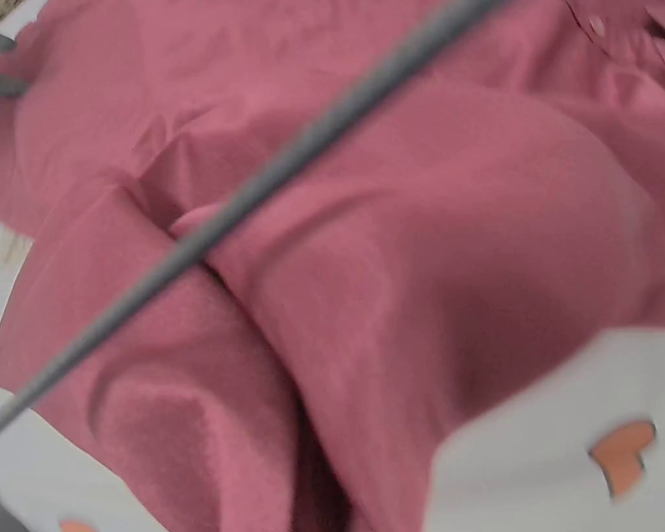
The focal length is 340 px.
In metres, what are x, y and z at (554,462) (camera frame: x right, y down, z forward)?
(0.088, 0.071, 0.105)

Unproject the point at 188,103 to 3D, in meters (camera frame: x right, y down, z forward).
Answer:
(-0.069, -0.083, 0.152)

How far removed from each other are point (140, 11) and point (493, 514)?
34.2cm

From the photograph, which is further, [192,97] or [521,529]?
[192,97]

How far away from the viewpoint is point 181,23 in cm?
17.2

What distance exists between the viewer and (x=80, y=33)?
194mm

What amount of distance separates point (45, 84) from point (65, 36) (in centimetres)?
5.7

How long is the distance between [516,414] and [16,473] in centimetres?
26.9

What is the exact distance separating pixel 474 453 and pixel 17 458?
9.63 inches

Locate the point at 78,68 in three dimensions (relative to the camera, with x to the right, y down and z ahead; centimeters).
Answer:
(-17.3, -14.8, 18.2)

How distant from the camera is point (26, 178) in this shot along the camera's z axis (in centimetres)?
16.4

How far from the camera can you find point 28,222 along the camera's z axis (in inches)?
6.37

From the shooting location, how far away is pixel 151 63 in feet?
0.557

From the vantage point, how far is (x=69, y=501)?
0.390ft

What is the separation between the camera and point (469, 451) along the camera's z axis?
0.111 meters

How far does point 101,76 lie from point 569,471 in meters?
0.323

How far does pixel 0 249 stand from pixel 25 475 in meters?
0.149

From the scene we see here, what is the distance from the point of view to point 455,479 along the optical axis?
0.355 ft

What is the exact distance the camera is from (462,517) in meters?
0.104
